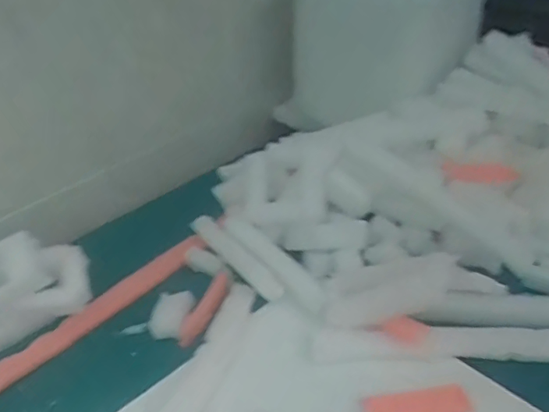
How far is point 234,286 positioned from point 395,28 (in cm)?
38.7

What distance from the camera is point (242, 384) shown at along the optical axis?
485 mm

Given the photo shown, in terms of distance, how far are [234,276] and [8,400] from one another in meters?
0.246

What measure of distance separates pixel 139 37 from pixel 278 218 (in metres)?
0.360

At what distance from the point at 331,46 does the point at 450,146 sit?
10.18 inches

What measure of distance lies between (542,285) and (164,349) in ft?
1.272

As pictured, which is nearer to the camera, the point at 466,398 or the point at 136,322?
the point at 466,398

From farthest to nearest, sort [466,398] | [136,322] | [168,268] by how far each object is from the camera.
[168,268] > [136,322] > [466,398]

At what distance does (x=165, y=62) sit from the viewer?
79.4cm

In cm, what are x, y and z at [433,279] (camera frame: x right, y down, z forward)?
(15.8, 7.3, 53.6)

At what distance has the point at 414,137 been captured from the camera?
0.730 m

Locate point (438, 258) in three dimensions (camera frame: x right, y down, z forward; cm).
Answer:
(16.3, 5.2, 53.6)

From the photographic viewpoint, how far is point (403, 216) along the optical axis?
0.614m

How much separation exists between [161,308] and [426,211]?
0.305 m

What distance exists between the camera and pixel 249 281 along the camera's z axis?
0.567 meters

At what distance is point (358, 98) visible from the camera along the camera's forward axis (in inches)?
35.14

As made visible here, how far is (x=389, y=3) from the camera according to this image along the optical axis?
0.644 meters

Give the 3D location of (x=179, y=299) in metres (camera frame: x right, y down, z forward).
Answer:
(-0.101, 0.099, 0.575)

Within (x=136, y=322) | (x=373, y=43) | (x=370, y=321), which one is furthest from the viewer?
(x=373, y=43)

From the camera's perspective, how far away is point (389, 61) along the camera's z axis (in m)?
0.766

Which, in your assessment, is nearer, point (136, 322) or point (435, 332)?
point (435, 332)

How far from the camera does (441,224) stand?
59.5 centimetres

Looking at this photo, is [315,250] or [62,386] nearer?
[62,386]
